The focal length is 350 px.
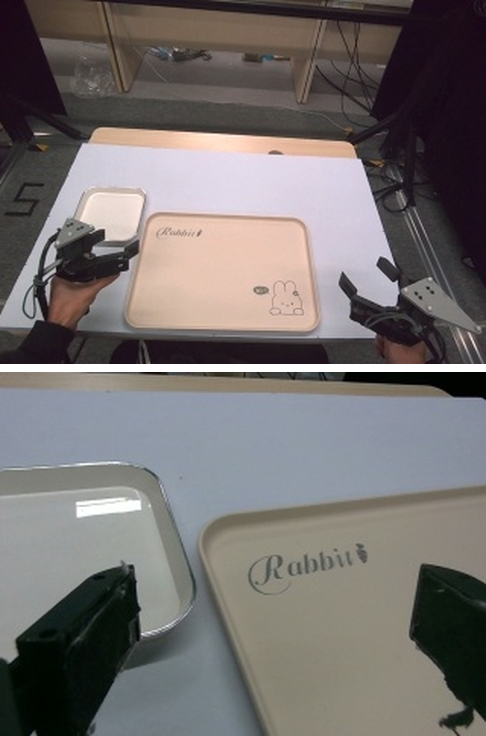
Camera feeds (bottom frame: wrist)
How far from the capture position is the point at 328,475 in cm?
33.2

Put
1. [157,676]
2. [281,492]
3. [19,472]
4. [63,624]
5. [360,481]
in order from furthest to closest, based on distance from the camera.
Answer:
[360,481] → [281,492] → [19,472] → [157,676] → [63,624]

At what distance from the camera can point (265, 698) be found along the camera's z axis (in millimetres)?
180

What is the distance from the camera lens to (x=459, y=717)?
19.1 centimetres

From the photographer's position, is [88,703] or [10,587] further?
[10,587]

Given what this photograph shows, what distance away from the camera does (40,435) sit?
29.2 cm

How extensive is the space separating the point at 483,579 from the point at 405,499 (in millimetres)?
93

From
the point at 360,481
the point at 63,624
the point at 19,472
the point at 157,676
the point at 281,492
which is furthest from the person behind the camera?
the point at 360,481

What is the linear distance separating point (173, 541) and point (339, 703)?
13.9 centimetres

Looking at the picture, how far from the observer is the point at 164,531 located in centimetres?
24.2

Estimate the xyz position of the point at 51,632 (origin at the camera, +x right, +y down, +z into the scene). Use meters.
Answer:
(-0.036, 0.015, 0.066)

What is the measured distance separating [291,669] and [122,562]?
122mm

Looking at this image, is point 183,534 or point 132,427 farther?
point 132,427

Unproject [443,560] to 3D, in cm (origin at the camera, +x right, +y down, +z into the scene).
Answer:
(16.3, 0.5, 27.9)

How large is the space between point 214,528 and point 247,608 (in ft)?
0.217

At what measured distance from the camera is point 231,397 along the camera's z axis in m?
0.407

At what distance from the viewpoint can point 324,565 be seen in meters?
0.252

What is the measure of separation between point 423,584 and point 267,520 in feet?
0.599

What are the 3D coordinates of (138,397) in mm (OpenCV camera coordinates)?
(-109, -165, 367)

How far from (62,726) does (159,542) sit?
0.587 ft

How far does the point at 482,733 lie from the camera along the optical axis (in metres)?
0.186

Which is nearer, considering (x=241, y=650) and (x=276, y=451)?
(x=241, y=650)

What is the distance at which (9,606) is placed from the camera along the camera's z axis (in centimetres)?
18.9
